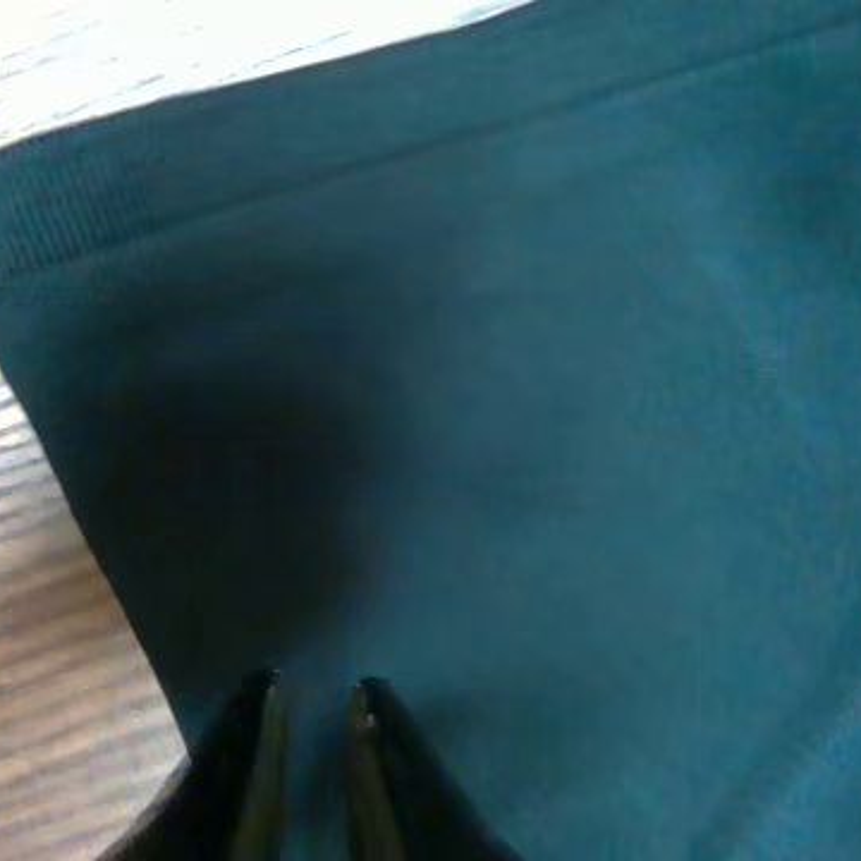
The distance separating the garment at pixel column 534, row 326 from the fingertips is 2.4 inches.
